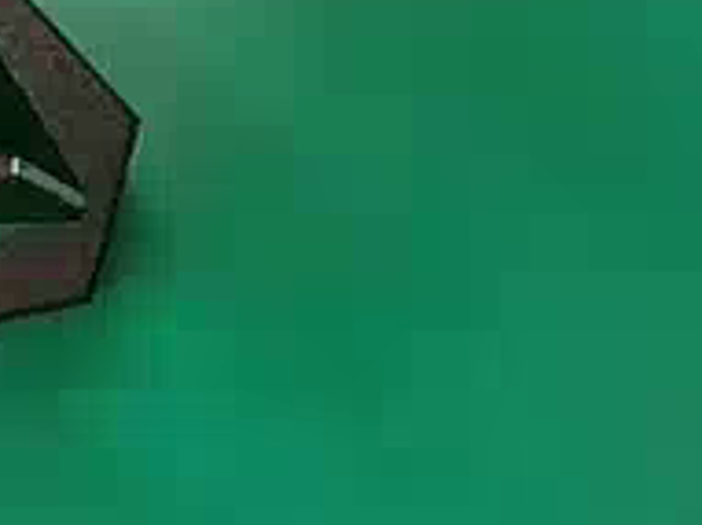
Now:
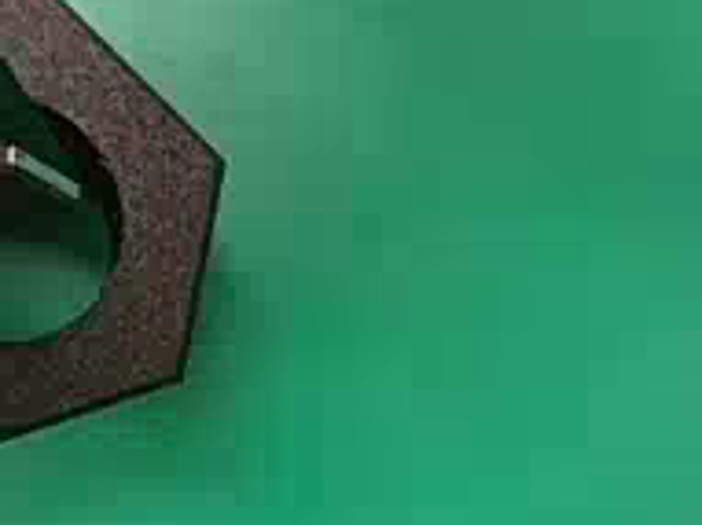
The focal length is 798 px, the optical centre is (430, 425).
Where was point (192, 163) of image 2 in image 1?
[116, 111]
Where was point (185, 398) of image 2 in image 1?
[104, 324]
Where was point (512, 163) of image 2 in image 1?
[418, 135]
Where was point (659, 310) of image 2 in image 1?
[542, 278]
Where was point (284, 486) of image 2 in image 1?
[191, 410]
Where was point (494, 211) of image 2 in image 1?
[398, 177]
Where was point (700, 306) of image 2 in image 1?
[578, 278]
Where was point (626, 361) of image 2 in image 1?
[509, 322]
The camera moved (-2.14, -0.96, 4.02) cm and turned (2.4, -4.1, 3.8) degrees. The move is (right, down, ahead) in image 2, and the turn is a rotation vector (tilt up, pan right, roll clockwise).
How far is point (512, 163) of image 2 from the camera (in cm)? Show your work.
In image 1: (418, 135)
Lens distortion: small
Corrected for the turn = (418, 135) rotated by (-2.4, 4.1, -3.8) degrees = (457, 172)
Disparity in x = 457 − 512 = -55 px
Pixels from centre = 457 − 430 = 27 px
Depth = (focal length × move right − pixels from centre × move ahead) / disparity = (798 × (-2.14) − 27 × 4.02) / (-55) = (-1707.72 − 108.54) / (-55) = -1816.26 / (-55) = 33.0 cm
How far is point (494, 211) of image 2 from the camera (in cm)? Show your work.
In image 1: (398, 177)
Lens distortion: small
Corrected for the turn = (398, 177) rotated by (-2.4, 4.1, -3.8) degrees = (440, 214)
Disparity in x = 440 − 494 = -54 px
Pixels from centre = 440 − 430 = 10 px
Depth = (focal length × move right − pixels from centre × move ahead) / disparity = (798 × (-2.14) − 10 × 4.02) / (-54) = (-1707.72 − 40.2) / (-54) = -1747.92 / (-54) = 32.4 cm
